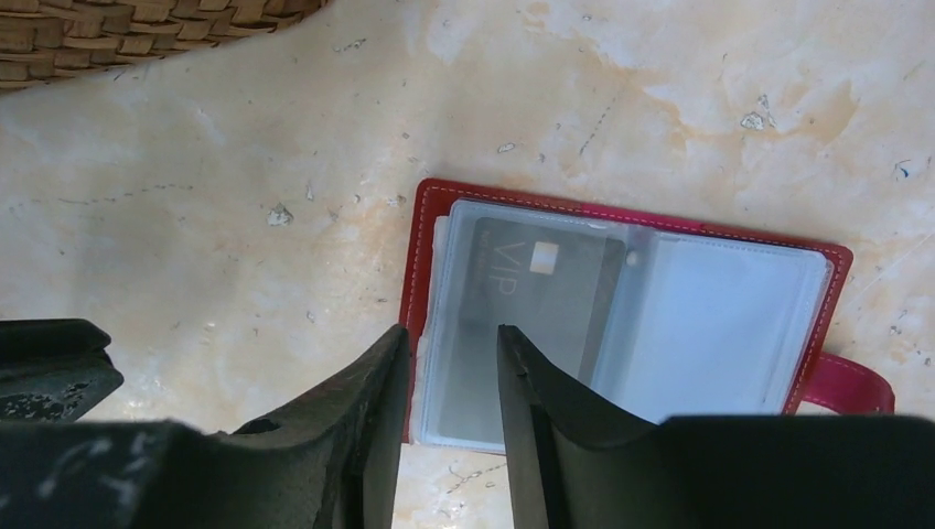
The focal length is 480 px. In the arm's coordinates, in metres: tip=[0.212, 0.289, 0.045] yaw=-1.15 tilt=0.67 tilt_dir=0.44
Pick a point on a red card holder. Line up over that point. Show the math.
Red card holder: pixel (836, 385)
Going straight down, the gripper lands at: (457, 307)
Gap right in the image ≈ 0.144 m
Gap up in the image ≈ -0.027 m
Image right, in the arm's axes = (cos(yaw), sin(yaw)) = (cos(-1.15), sin(-1.15)) = (0.408, -0.913)
Image up, in the arm's axes = (-sin(yaw), cos(yaw)) = (0.913, 0.408)
Move = gap right × image right + gap up × image up = 0.144 × (0.408, -0.913) + (-0.027) × (0.913, 0.408) = (0.034, -0.142) m
New position = tip + move = (0.212, 0.289) + (0.034, -0.142) = (0.246, 0.147) m
Length of the move = √(0.034² + (-0.142)²) = 0.146 m
Lined up before moving (within 0.02 m)? 0.146 ≥ 0.02, so no
